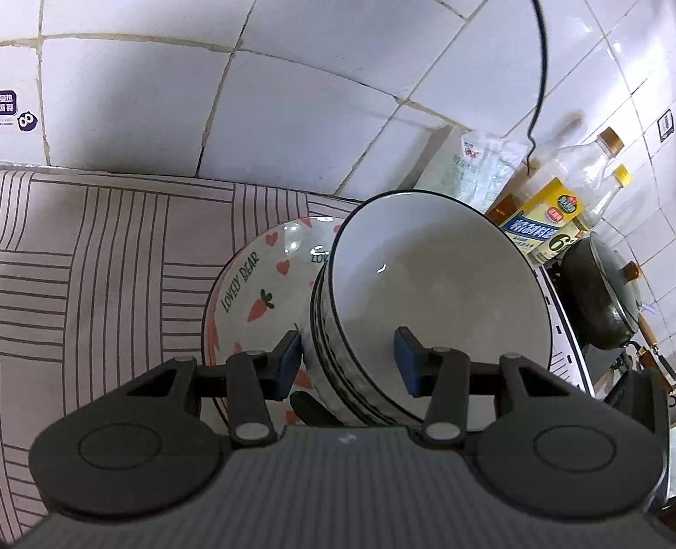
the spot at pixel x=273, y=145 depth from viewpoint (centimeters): 25.3
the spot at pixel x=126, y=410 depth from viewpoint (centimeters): 6.2
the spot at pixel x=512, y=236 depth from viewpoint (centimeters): 38.5
